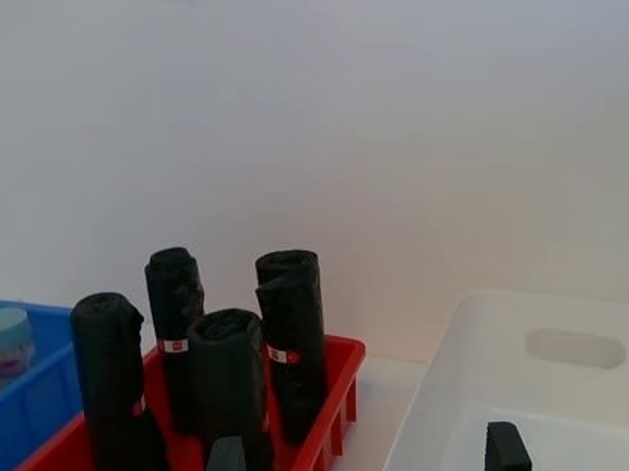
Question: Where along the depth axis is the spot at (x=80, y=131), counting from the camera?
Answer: Approximately 25.4 inches.

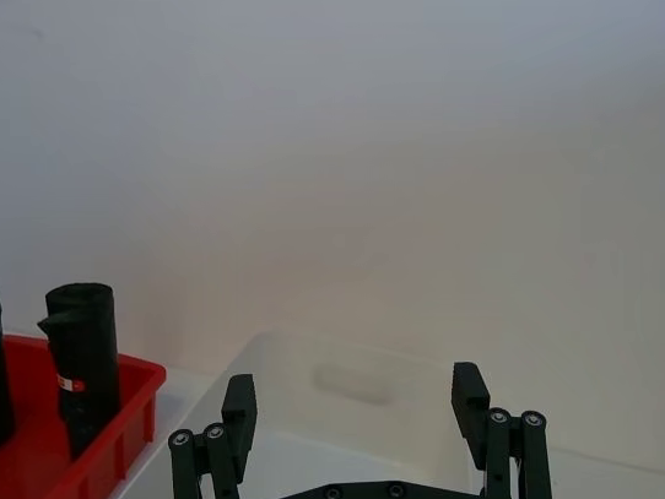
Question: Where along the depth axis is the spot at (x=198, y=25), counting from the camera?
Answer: Approximately 17.2 inches.

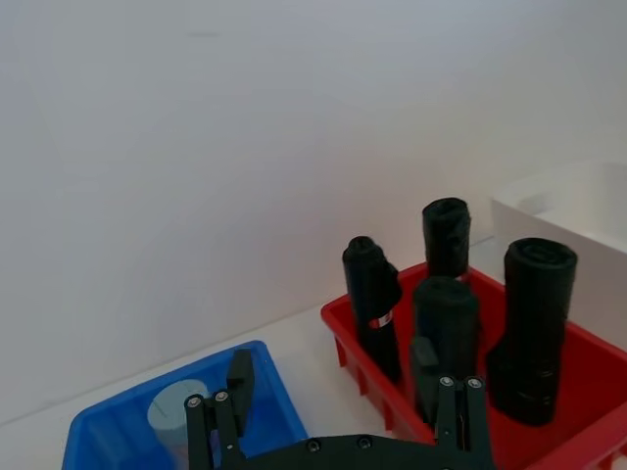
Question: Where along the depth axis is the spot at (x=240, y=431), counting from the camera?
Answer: Approximately 5.8 inches.

